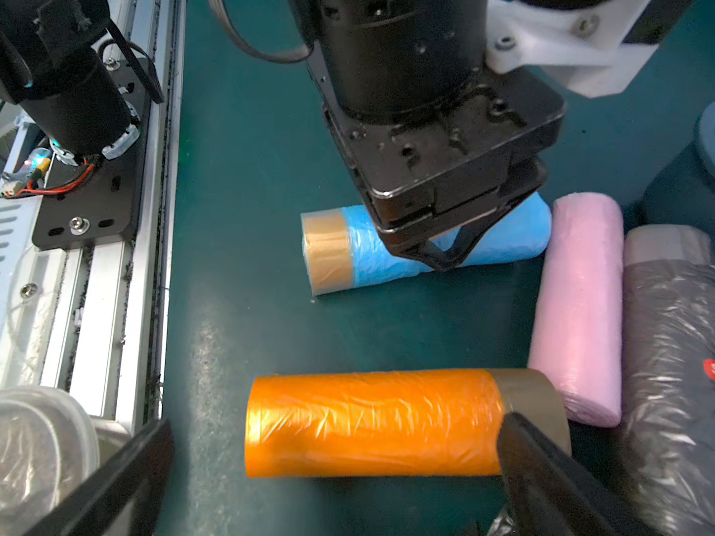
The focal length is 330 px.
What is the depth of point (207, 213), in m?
0.27
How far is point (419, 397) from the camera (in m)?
0.16
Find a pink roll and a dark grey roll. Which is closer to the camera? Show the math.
Pink roll: pixel (577, 301), depth ≈ 19.0 cm
Dark grey roll: pixel (678, 361), depth ≈ 16.7 cm
Compare the depths: 16.7 < 19.0
Closer: dark grey roll
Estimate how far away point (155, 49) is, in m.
0.38
